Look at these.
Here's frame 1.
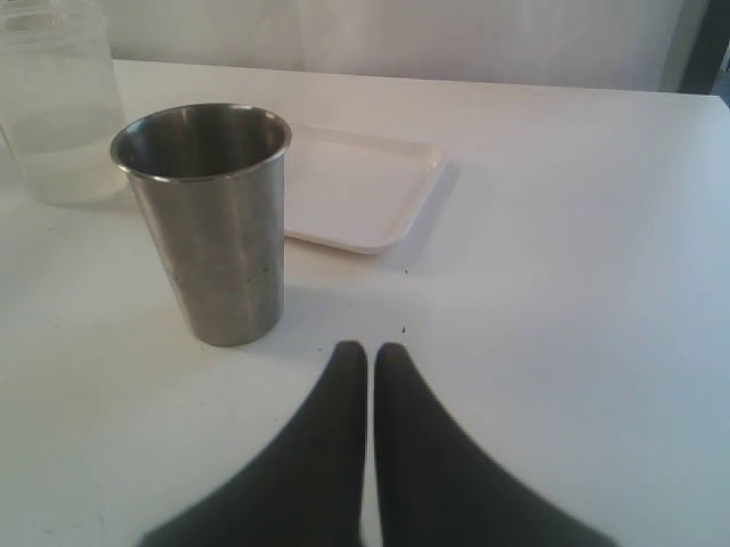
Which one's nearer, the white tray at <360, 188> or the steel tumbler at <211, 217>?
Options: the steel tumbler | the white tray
the steel tumbler

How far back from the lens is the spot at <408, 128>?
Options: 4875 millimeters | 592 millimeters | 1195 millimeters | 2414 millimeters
592 millimeters

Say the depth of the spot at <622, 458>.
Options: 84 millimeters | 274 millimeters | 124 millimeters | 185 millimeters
274 millimeters

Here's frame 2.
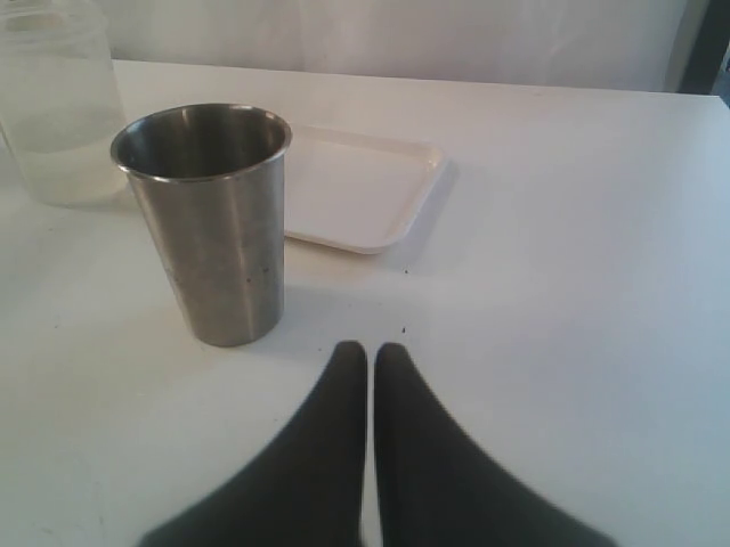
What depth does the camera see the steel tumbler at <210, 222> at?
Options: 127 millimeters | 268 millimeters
268 millimeters

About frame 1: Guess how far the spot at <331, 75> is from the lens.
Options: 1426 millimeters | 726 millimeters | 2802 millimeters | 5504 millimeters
726 millimeters

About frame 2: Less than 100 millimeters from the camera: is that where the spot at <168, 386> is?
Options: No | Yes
No

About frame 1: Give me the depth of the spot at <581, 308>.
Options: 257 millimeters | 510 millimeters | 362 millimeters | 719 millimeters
362 millimeters

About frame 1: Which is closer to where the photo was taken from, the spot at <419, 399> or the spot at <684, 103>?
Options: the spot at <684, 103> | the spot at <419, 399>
the spot at <419, 399>

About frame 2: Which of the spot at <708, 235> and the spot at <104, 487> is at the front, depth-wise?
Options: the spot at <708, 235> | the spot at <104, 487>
the spot at <104, 487>

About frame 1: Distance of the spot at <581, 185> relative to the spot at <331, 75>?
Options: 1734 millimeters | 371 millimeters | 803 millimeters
371 millimeters

